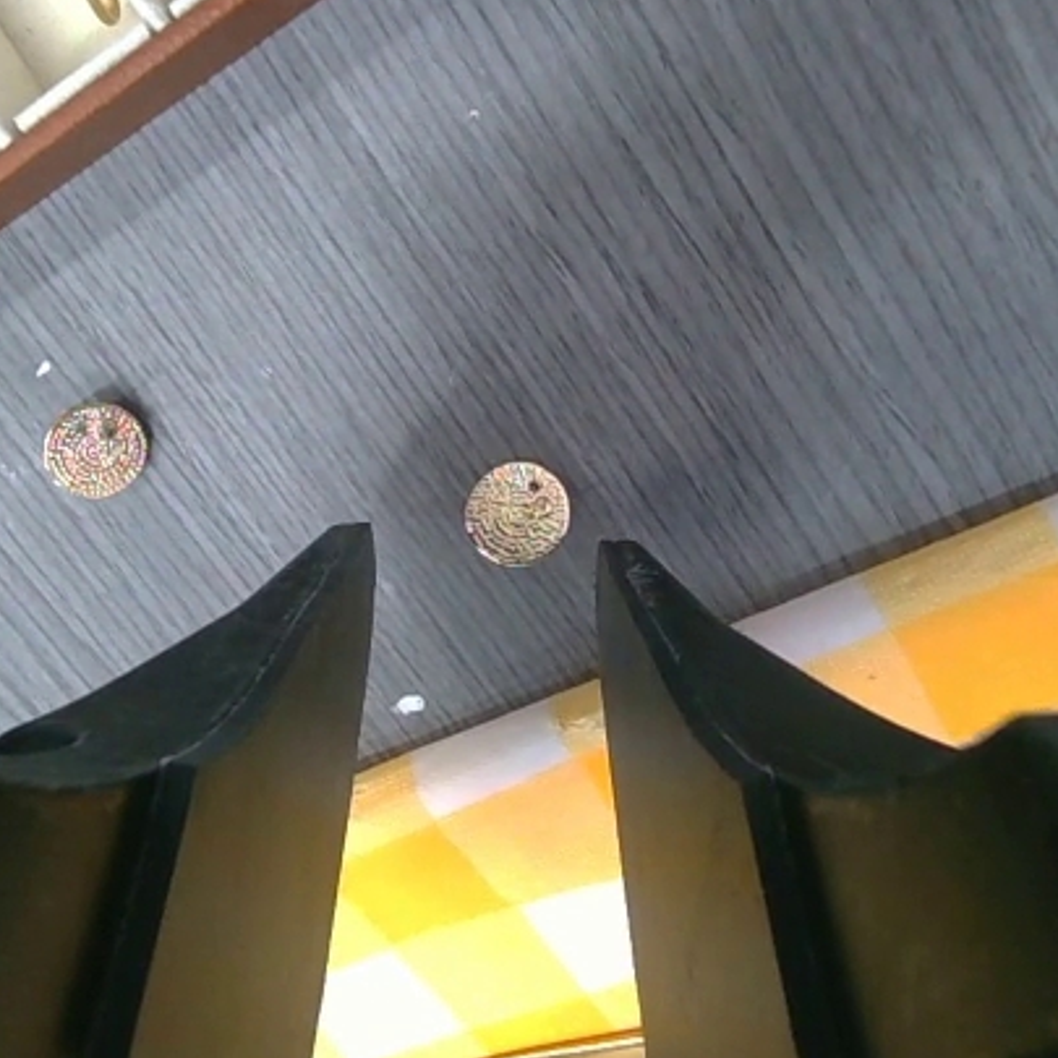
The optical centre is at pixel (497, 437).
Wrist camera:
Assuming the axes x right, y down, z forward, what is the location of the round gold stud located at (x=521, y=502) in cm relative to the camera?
(0.4, 1.0, 15.6)
